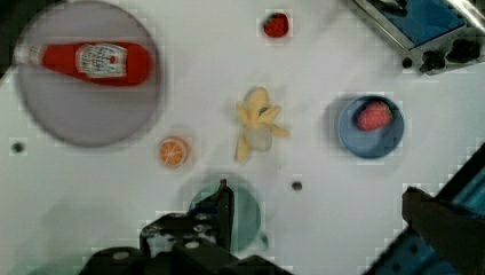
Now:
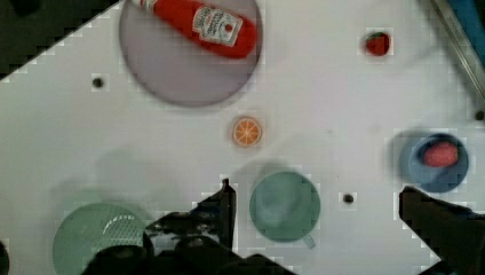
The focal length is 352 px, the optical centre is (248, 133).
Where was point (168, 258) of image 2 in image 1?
on the gripper
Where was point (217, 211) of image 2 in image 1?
on the gripper
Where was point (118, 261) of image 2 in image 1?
on the gripper
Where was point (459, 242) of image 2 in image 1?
on the gripper
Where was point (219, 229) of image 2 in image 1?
on the gripper
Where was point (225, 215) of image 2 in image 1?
on the gripper
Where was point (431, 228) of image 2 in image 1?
on the gripper
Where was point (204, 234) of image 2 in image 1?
on the gripper
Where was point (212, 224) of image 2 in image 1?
on the gripper
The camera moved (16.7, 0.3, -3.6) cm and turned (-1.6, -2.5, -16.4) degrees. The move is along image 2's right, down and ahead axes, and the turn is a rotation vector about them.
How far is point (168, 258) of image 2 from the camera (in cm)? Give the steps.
In image 1: it moves with the camera, so can't triangulate
Depth by eye ≈ 10.2 cm
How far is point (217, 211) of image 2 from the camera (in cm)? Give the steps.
In image 1: it moves with the camera, so can't triangulate
Depth by eye ≈ 12.8 cm
